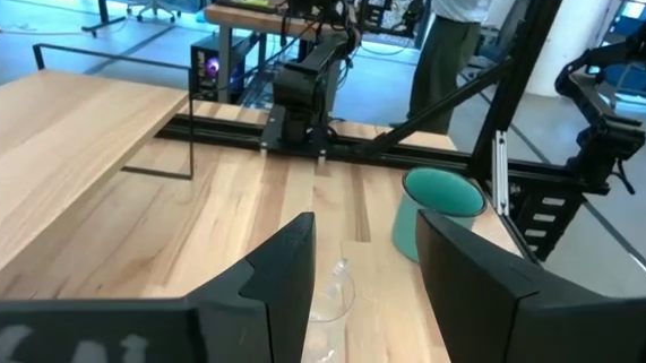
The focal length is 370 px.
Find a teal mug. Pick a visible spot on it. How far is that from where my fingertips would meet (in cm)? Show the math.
Where the fingertips would meet: at (364, 227), depth ~ 11.0 cm
Teal mug: at (438, 191), depth ~ 52.1 cm
Forward = object depth - fingertip depth = 52.1 - 11.0 = 41.1 cm
Right of the fingertips ~ 14.3 cm
Down from the fingertips ~ 2.1 cm
Total distance = sqrt(forward**2 + right**2 + down**2) = sqrt(41.1**2 + 14.3**2 + 2.1**2) = 43.6 cm
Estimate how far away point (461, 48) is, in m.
1.972
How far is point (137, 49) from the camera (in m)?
3.482
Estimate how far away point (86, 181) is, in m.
0.306
